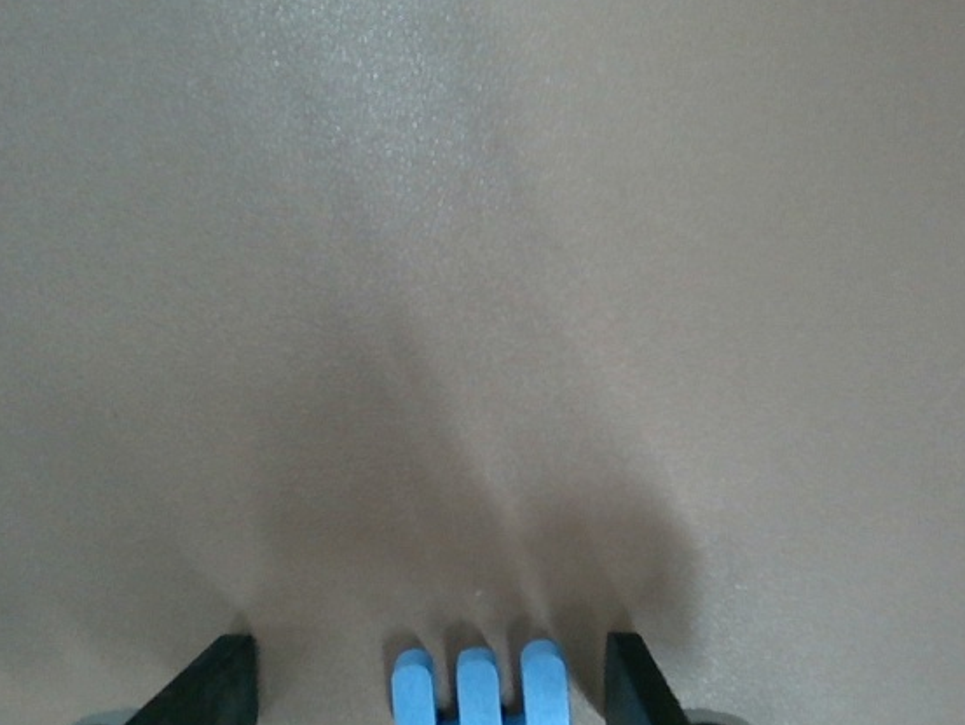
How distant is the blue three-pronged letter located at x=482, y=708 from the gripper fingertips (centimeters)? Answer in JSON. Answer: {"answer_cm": 2.8}
